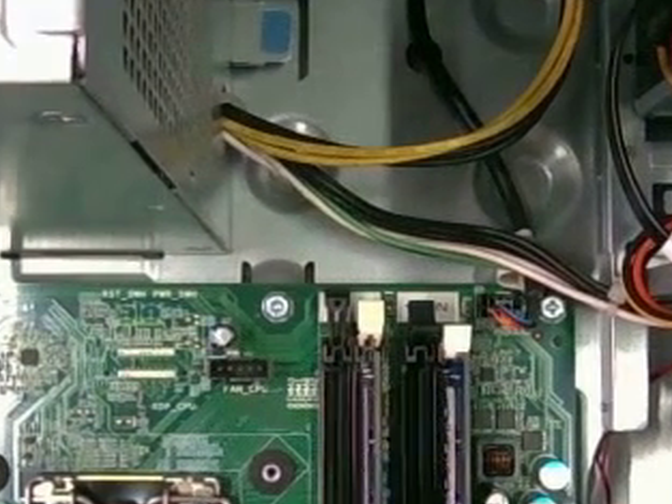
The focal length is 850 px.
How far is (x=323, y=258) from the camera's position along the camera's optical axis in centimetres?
23.4

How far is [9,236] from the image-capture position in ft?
0.66

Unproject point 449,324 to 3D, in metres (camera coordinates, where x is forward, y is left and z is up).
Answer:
(0.203, -0.027, -0.018)

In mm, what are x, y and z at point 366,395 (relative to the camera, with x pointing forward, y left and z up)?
(216, -8, -37)

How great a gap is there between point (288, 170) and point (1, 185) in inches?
3.55

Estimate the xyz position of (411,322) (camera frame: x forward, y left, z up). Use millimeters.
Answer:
(211, -19, -18)

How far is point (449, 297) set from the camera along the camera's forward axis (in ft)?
0.74

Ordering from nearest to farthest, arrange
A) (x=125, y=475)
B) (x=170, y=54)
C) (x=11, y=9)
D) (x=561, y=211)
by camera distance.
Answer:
(x=11, y=9) → (x=170, y=54) → (x=125, y=475) → (x=561, y=211)

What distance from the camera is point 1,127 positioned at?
0.10 meters

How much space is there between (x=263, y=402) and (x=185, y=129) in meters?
0.09

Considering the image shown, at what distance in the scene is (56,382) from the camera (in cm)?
22.0

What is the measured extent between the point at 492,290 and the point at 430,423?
0.130ft

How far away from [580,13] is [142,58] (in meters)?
0.11

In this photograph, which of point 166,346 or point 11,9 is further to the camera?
point 166,346

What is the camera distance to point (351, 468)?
21.4 cm

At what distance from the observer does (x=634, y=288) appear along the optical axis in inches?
8.07

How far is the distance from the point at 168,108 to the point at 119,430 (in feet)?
0.36

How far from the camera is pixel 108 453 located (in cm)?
21.8

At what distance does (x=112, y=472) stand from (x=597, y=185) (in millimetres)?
153

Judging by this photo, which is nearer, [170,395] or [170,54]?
[170,54]

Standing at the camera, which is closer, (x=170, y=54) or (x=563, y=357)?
(x=170, y=54)

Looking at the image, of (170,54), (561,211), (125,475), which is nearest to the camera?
(170,54)

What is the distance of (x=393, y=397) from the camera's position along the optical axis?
216mm
